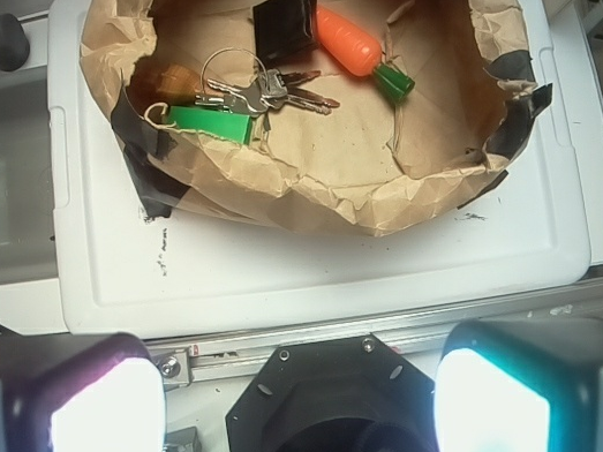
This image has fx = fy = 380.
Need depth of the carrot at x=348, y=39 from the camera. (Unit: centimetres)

27.9 cm.

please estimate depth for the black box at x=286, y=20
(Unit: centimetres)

27.4 cm.

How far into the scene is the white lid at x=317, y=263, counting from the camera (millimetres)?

287 mm.

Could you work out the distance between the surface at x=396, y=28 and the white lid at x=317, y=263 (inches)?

7.8 in.

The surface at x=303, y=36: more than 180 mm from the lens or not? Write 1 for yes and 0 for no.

1

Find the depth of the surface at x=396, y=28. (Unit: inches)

11.8 in.

